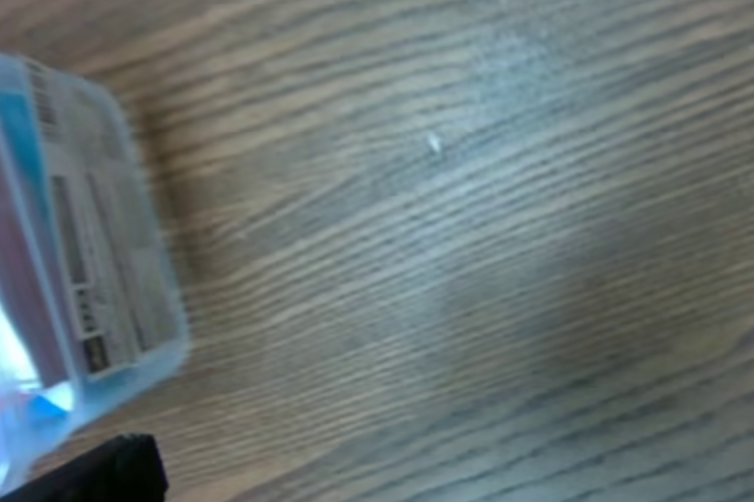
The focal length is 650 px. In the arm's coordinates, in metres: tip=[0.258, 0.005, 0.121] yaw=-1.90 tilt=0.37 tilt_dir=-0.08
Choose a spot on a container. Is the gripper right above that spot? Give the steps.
Container: at (9, 325)
Going straight down, the gripper lands at: (500, 306)
Error right in the picture ≈ -0.118 m
Error up in the picture ≈ 0.007 m (as if seen from straight overhead; perspective puts the point's pixel below the landing spot)
Picture right, in the arm's axes = (cos(yaw), sin(yaw)) = (cos(-1.90), sin(-1.90)) = (-0.323, -0.946)
Picture up, in the arm's axes = (-sin(yaw), cos(yaw)) = (0.946, -0.323)
Move = error right × picture right + error up × picture up = -0.118 × (-0.323, -0.946) + 0.007 × (0.946, -0.323) = (0.045, 0.109) m
Goal = tip + move = (0.258, 0.005) + (0.045, 0.109) = (0.303, 0.114) m
Distance to move = √(0.045² + 0.109²) = 0.118 m
Lined up (within 0.02 m)? 0.118 ≥ 0.02, so no
